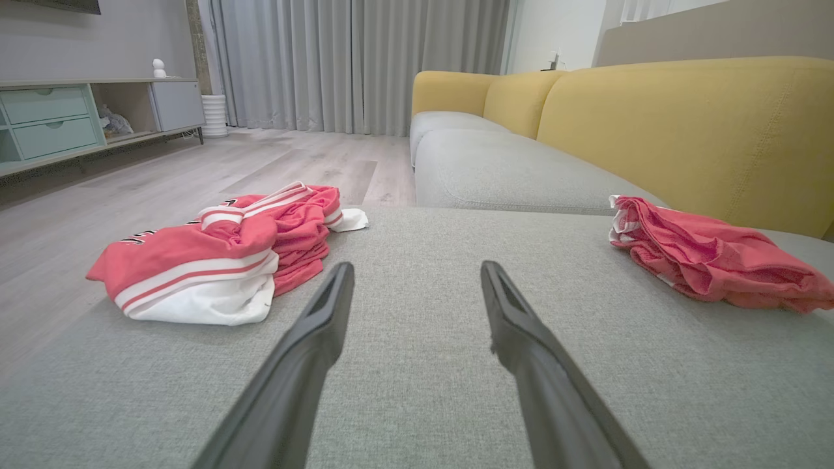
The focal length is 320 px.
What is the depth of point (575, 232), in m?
0.417
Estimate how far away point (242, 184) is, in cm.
178.8
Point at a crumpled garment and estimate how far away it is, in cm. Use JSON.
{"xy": [221, 261], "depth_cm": 24.1}
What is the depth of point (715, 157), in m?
0.682
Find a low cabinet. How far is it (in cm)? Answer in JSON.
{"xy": [65, 123], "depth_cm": 150.4}
